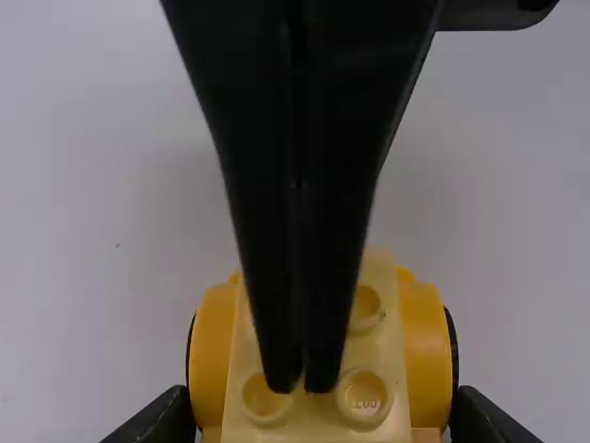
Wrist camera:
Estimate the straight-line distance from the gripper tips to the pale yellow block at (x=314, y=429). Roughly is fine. Roughly 1 in
